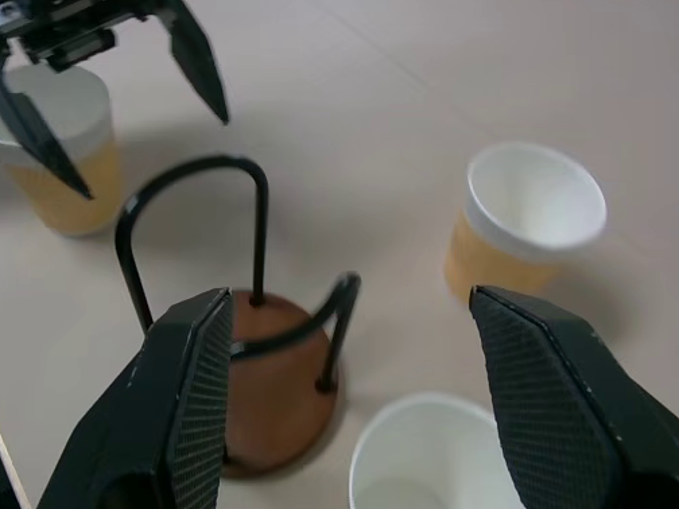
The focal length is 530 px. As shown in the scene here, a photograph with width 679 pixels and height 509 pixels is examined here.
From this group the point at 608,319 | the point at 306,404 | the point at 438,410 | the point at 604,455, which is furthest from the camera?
the point at 608,319

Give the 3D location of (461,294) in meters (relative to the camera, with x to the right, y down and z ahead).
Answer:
(0.075, 0.025, 0.338)

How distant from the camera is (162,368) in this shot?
69 mm

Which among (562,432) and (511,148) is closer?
(562,432)

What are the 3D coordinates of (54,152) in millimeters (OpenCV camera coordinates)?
(-125, -45, 222)

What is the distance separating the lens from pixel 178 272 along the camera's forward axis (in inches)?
12.80

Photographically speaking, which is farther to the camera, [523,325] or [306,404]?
[306,404]

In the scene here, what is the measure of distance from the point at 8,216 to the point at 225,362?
0.32 metres

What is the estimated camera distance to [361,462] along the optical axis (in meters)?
0.22

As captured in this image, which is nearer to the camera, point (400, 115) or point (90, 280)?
point (90, 280)

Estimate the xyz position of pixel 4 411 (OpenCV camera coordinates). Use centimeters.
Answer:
(-17.7, 8.3, 26.7)

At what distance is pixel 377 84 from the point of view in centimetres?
46.8

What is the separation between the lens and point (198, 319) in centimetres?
8.0

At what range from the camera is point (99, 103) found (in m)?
0.29

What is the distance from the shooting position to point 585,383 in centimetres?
7.0

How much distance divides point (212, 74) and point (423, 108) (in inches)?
9.72

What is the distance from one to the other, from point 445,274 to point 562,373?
282 millimetres

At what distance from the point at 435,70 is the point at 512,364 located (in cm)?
44.4

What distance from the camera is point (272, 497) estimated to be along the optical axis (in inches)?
10.24

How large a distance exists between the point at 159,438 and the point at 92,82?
29.1 centimetres

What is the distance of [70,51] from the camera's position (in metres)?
0.24

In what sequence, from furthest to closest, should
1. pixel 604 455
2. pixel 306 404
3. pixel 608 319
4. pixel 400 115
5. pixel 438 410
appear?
pixel 400 115
pixel 608 319
pixel 306 404
pixel 438 410
pixel 604 455

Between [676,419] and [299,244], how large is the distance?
11.43 inches
